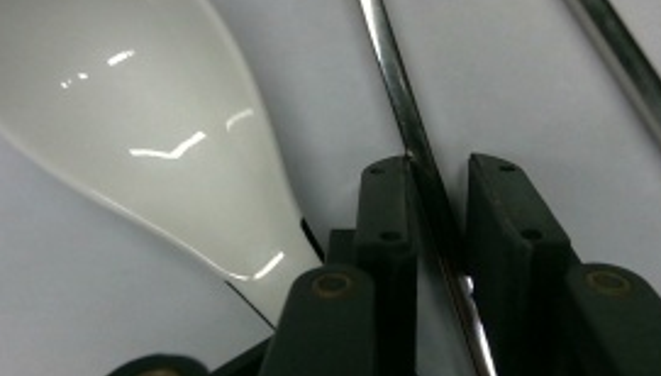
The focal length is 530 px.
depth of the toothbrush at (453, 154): toothbrush not visible
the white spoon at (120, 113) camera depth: 9.2cm
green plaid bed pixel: can't see any green plaid bed
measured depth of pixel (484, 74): 10.3cm
